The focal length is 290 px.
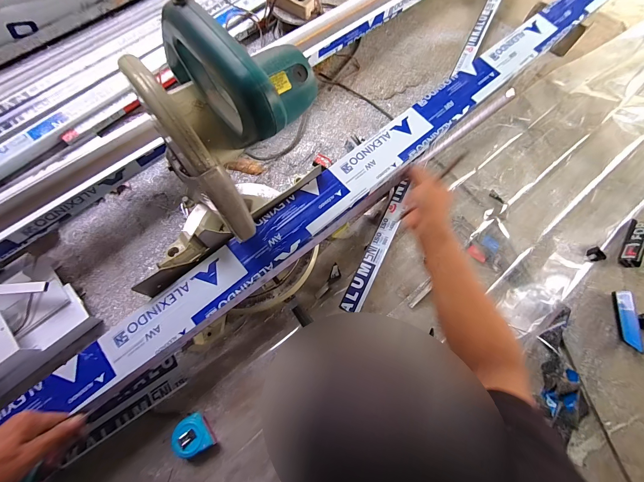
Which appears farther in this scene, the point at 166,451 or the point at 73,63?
the point at 73,63

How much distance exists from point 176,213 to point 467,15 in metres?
1.20

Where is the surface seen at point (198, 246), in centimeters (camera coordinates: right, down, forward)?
(-24.6, 1.1, 58.1)

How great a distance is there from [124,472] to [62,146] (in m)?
0.78

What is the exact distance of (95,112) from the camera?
2.585 ft

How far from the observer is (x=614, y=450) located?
23.75 inches

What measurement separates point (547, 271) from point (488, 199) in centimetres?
22.7

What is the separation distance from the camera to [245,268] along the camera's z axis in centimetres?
59.0

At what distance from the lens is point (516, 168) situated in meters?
0.83

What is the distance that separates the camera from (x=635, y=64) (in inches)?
47.14

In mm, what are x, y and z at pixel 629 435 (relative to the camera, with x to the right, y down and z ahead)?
(641, 407, 609)

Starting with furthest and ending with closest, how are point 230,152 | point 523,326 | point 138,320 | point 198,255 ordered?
point 523,326
point 198,255
point 138,320
point 230,152

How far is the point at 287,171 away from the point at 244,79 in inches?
22.21

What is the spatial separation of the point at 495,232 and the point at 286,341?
23.53 inches

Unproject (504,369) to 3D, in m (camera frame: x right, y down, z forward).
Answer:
(0.226, 0.160, 0.362)

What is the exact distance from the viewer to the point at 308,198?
2.125 ft

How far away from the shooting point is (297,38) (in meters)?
0.81

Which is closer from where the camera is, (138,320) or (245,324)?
(138,320)

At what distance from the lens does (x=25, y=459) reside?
0.35m

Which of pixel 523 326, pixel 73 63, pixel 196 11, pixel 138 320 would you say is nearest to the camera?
pixel 196 11

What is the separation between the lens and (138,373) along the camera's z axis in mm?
530

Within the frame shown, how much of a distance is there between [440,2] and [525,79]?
440 millimetres

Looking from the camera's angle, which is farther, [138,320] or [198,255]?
[198,255]
